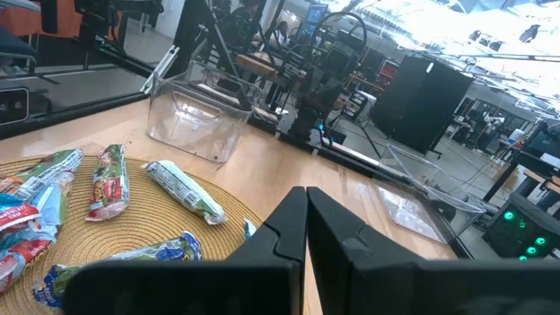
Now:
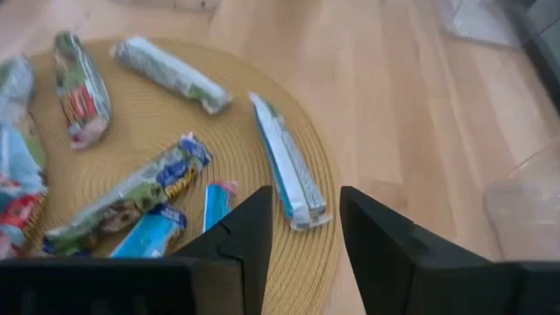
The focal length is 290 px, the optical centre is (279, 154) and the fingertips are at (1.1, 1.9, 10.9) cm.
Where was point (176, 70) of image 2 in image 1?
[190, 188]
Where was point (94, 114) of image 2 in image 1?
[119, 198]
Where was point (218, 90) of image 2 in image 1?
[220, 209]
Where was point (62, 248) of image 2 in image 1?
[61, 281]
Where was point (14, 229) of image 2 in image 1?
[22, 259]
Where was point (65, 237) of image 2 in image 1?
[70, 271]
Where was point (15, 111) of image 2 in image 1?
[64, 179]
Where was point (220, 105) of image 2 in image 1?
[218, 221]
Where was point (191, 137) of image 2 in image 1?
[192, 234]
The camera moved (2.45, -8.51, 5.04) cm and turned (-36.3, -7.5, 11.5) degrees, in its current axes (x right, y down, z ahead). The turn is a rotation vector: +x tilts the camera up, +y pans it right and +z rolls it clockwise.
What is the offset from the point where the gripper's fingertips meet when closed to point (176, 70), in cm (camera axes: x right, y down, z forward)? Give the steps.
In image 1: (190, 188)
Lens distortion: small
Corrected for the turn = (190, 188) rotated by (36.3, 7.5, -11.5) degrees = (212, 9)
Disparity in y = 9 - 70 = -61 px
Pixels from centre = 9 - 154 = -145 px
Depth = (focal length · move down - pixels from centre · move ahead) / disparity = (290 · (-8.51) - (-145) · 5.04) / (-61) = (-2467.9 - (-730.8)) / (-61) = -1737.1 / (-61) = 28.5 cm
Right of the camera = (x - centre x) · depth / focal length = (176 - 279) · 28.5 / 290 = -10.1 cm
Down from the camera = (y - centre y) · depth / focal length = (70 - 154) · 28.5 / 290 = -8.3 cm
Offset = (right, down, depth) - fingertips = (-10.1, -8.3, 28.5) - (1.1, 1.9, 10.9) = (-11.2, -10.2, 17.6) cm
Between the fingers? no
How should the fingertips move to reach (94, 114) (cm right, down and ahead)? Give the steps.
In image 1: (119, 198)
Lens distortion: small
Corrected for the turn = (119, 198) rotated by (36.3, 7.5, -11.5) degrees = (149, 37)
Disparity in y = 37 - 114 = -77 px
Pixels from centre = 37 - 154 = -117 px
Depth = (focal length · move down - pixels from centre · move ahead) / disparity = (290 · (-8.51) - (-117) · 5.04) / (-77) = (-2467.9 - (-589.68)) / (-77) = -1878.22 / (-77) = 24.4 cm
Right of the camera = (x - centre x) · depth / focal length = (94 - 279) · 24.4 / 290 = -15.6 cm
Down from the camera = (y - centre y) · depth / focal length = (114 - 154) · 24.4 / 290 = -3.4 cm
Offset = (right, down, depth) - fingertips = (-15.6, -3.4, 24.4) - (1.1, 1.9, 10.9) = (-16.7, -5.3, 13.5) cm
Between the fingers? no
